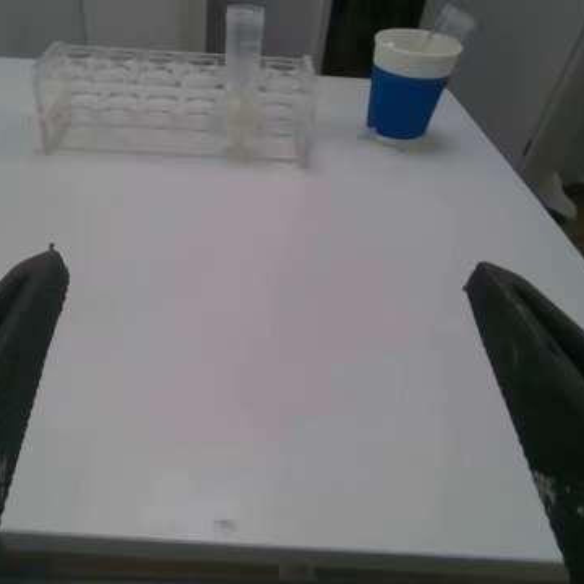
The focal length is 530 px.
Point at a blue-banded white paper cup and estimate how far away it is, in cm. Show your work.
Position in the image: (412, 70)
Endpoints: (372, 83), (441, 90)
Size in pixels = sqrt((441 - 372)^2 + (90 - 83)^2) = 69 px
Real size: about 6.3 cm
Distance from the camera = focal length * real size / size in pixels = 530 * 6.3 / 69 = 48.4 cm
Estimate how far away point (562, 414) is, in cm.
8.2
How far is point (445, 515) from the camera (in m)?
0.234
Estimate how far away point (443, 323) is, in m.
0.329
